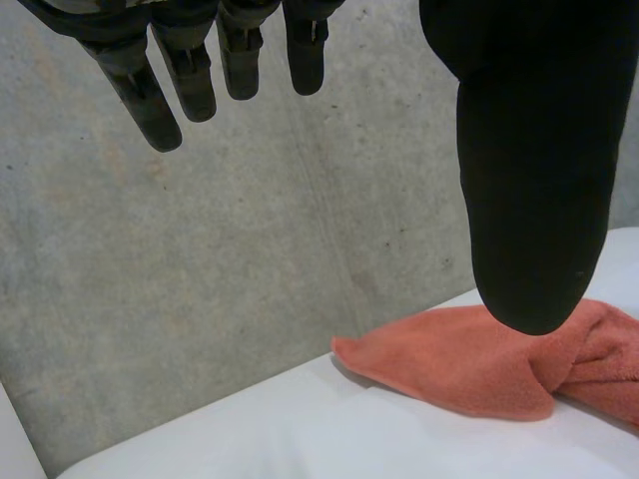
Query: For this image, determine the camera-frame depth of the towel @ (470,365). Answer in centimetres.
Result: Somewhere near 47.9 centimetres.
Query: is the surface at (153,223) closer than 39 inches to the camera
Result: yes
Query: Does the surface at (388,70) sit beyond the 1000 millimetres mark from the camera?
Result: no
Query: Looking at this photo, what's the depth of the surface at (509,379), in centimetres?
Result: Looks like 43.1 centimetres.
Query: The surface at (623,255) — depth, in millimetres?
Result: I'd say 742 millimetres.
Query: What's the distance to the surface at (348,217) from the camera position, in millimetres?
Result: Approximately 730 millimetres.
